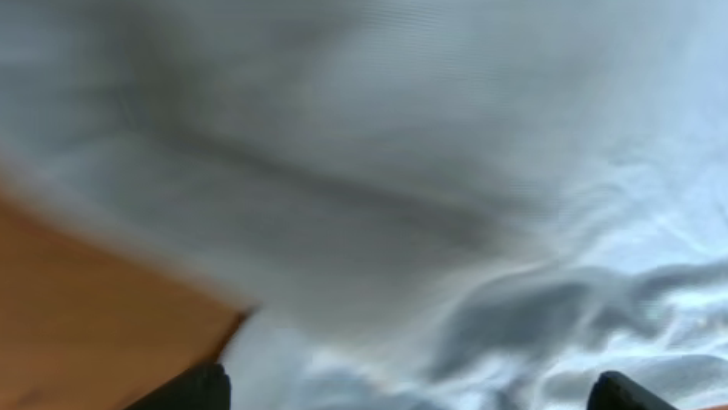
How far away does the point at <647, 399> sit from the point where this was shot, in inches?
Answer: The depth is 2.9 inches.
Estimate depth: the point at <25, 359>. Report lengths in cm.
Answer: That's 19.4 centimeters.
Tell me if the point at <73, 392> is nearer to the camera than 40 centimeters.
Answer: Yes.
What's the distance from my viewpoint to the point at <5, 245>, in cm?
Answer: The depth is 16.0 centimeters.
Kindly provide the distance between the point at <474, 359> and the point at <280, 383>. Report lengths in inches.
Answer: Looks like 3.0 inches.
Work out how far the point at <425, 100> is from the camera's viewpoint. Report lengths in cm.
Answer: The camera is 12.3 centimeters from the point at <425, 100>.
